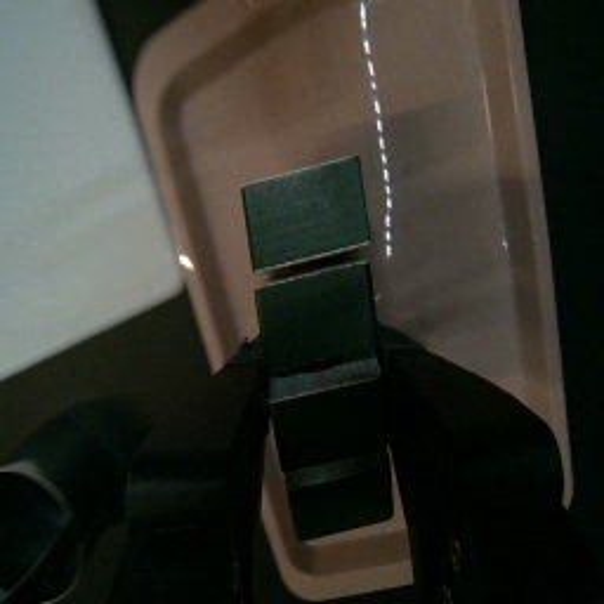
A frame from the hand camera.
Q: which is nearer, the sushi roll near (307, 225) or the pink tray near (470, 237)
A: the sushi roll
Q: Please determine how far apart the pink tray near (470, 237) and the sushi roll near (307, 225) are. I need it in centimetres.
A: 10.6 cm
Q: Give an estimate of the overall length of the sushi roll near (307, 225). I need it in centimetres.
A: 3.2 cm
